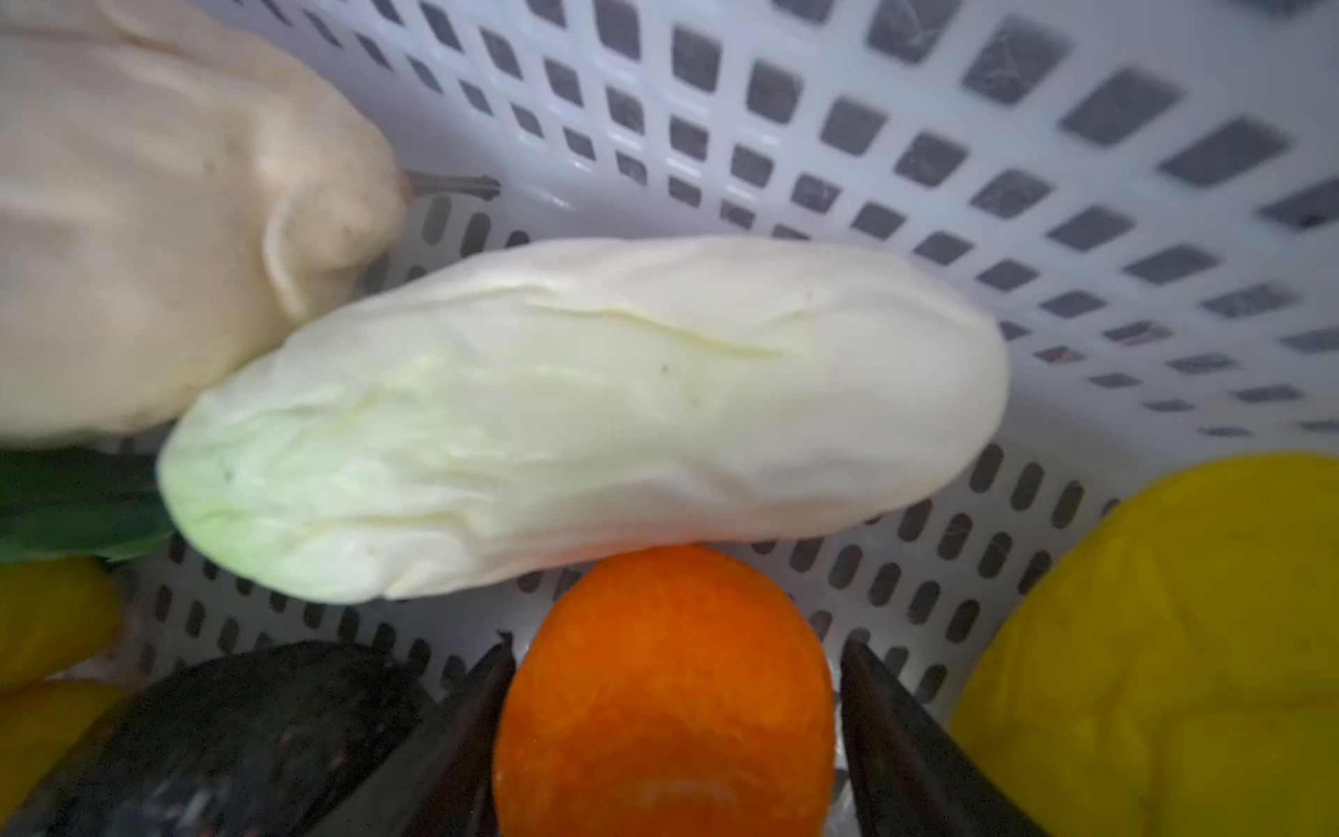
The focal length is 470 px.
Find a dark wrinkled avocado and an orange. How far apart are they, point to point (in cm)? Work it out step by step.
Dark wrinkled avocado: pixel (244, 745), depth ≈ 7.3 cm
Orange: pixel (667, 727), depth ≈ 6.5 cm
Difference across the image ≈ 6.6 cm
Depth difference = 7.3 - 6.5 = 0.8 cm
Straight-line distance = √(difference across the image² + depth difference²) = √(6.6² + 0.8²) = 6.6 cm
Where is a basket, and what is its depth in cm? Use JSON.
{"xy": [1085, 155], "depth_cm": 4.8}
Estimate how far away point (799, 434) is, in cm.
6.1
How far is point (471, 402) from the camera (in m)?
0.065
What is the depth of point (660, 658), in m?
0.068
